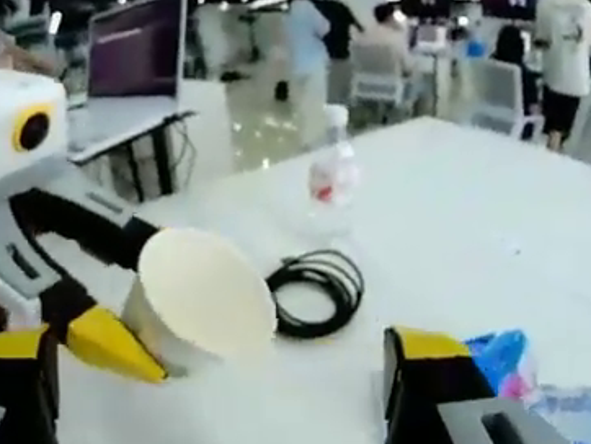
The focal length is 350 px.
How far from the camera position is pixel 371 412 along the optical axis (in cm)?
24.8

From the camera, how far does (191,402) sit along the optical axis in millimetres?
253

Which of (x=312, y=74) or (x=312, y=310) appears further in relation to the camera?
(x=312, y=74)

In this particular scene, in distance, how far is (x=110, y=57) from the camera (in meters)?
0.638

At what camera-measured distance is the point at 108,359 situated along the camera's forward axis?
129mm

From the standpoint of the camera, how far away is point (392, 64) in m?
2.624

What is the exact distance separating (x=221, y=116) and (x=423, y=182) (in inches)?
67.65

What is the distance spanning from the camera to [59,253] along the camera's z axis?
1.390ft

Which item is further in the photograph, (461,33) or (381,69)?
(461,33)

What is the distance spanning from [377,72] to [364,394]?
9.584ft

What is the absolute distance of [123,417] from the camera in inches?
8.99

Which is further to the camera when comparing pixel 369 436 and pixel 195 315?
pixel 369 436

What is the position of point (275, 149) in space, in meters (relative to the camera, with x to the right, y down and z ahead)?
(-0.191, -0.709, 3.335)

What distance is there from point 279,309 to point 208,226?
21.6 centimetres

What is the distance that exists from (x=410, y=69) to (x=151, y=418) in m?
3.133

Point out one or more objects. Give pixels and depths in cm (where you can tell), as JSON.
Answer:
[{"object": "cable", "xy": [317, 286]}, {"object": "cup", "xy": [203, 294], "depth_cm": 14.9}, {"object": "bottle", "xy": [333, 177], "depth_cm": 40.9}]

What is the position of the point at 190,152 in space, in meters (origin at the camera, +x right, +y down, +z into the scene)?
(-0.631, -0.419, 1.990)

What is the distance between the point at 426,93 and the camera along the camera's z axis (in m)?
3.190
